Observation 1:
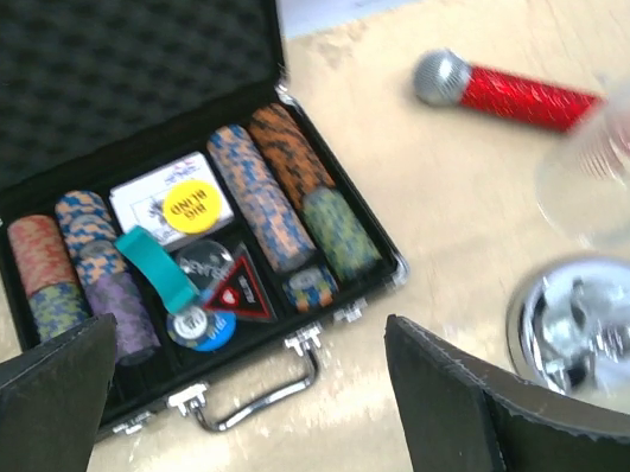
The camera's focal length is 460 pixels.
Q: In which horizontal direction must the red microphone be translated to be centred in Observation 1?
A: Left.
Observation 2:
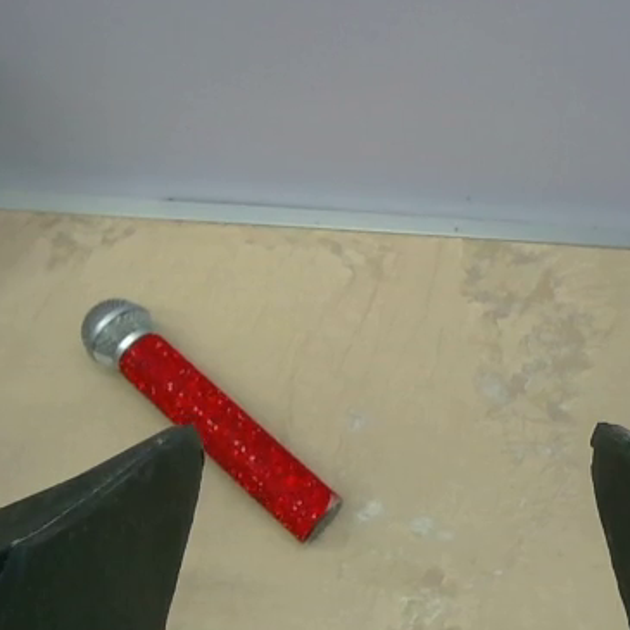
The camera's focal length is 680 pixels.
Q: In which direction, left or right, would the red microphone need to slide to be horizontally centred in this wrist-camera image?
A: Right.
